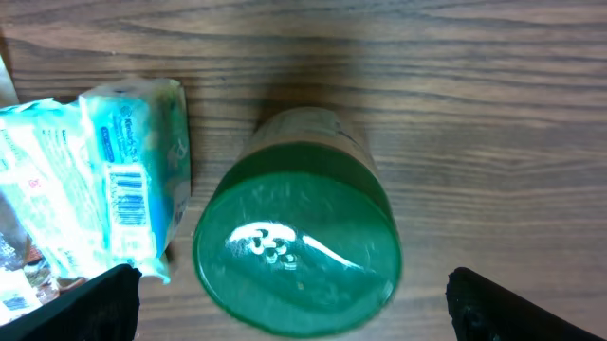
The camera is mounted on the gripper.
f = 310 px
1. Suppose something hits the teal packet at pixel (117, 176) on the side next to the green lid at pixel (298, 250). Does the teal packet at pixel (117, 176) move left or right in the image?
Left
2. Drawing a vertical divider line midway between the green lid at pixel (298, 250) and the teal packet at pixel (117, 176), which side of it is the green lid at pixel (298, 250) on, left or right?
Right
